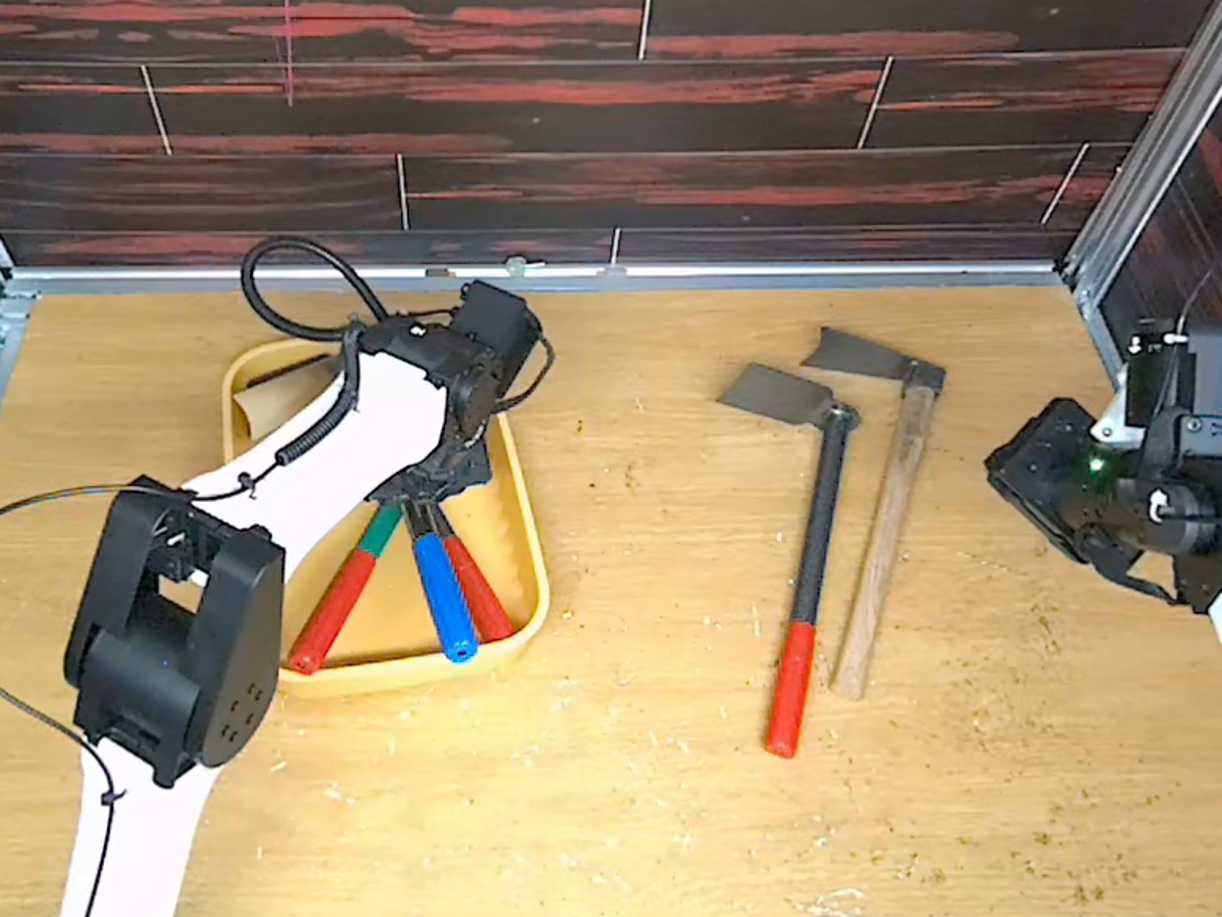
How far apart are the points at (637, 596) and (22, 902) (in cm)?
53.2
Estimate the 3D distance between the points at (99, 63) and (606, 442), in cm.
58.4
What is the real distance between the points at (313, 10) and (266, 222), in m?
0.282
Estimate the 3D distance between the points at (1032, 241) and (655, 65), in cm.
50.1
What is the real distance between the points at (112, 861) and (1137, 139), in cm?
110.1
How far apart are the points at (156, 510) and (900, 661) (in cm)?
66.2
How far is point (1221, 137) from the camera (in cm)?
106.3
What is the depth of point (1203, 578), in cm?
54.0
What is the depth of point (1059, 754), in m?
0.906
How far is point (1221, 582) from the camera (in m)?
0.527
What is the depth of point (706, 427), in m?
1.117
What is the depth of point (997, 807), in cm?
88.7
